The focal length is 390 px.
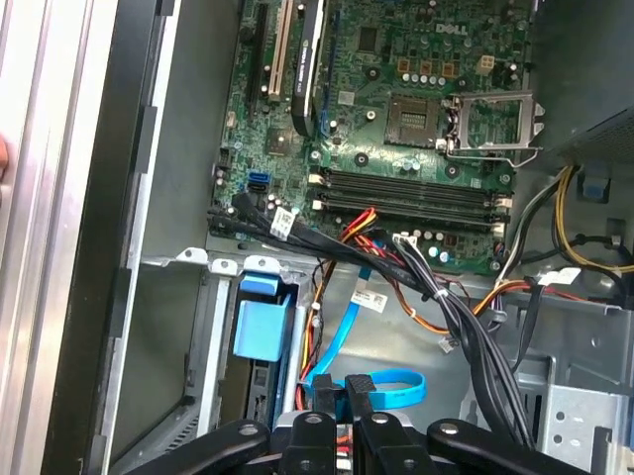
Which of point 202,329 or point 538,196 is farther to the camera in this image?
point 202,329

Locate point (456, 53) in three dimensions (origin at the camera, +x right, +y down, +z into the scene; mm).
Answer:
(119, -158, 327)

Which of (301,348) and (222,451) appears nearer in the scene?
(222,451)

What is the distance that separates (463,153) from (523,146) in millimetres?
45

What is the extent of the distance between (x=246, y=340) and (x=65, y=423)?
85 mm

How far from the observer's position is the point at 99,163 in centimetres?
17.6

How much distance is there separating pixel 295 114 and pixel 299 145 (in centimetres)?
6.6

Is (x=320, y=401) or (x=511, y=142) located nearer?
(x=320, y=401)

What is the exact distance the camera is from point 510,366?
0.794 feet

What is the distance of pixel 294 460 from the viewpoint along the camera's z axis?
0.089 m

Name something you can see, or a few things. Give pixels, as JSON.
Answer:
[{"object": "light blue cable", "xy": [342, 341]}]

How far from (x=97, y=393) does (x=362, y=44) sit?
0.318 meters

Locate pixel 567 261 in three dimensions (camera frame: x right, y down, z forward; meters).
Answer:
(0.203, 0.016, 0.314)

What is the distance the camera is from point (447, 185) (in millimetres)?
315

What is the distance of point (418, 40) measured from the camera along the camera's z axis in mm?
332

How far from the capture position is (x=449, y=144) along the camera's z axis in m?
0.321

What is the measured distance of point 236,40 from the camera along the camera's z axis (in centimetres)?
34.3

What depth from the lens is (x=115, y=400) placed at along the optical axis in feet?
0.581
